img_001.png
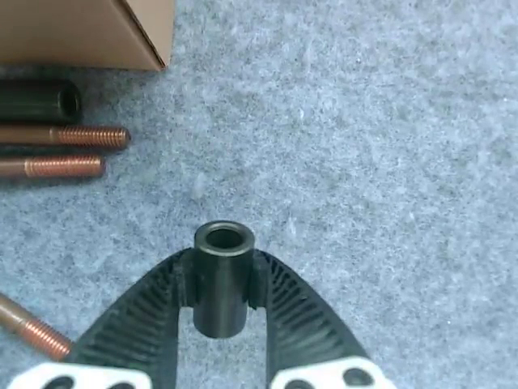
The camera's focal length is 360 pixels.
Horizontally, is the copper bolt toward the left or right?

left

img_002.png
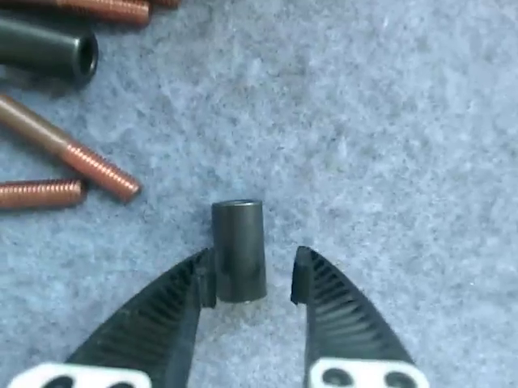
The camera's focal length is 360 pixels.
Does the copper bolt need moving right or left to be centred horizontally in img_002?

right

